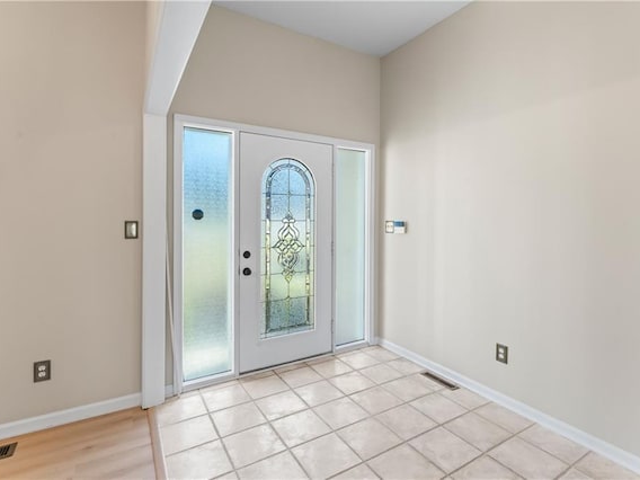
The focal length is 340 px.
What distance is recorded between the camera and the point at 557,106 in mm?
2115

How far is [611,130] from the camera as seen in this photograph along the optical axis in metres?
1.86

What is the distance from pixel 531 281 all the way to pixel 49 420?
3.30m

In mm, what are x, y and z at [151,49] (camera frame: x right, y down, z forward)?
(-884, -1006, 1846)

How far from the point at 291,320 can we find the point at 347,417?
43.0 inches

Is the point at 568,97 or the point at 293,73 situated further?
the point at 293,73

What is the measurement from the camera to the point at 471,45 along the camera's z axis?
2.65 meters

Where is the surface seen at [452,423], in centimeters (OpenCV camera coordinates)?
(88, 121, 223)

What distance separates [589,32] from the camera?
1947mm

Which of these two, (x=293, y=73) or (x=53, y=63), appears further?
(x=293, y=73)

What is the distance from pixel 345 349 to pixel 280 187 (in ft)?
5.74

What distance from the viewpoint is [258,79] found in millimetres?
2964

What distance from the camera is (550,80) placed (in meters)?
2.15

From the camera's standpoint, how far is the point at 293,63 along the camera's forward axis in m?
3.12

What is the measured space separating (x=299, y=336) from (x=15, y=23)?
9.72 ft

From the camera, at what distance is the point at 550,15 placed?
2.14 meters

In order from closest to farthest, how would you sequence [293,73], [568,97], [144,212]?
[568,97] → [144,212] → [293,73]

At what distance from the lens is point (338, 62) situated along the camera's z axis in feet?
11.0

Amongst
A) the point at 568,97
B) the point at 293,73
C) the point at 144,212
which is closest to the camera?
the point at 568,97

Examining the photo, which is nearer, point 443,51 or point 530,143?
point 530,143

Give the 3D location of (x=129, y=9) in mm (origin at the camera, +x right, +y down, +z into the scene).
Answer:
(-1328, -1608, 2452)

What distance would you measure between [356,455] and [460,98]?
269 cm

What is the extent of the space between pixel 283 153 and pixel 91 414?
2395 mm
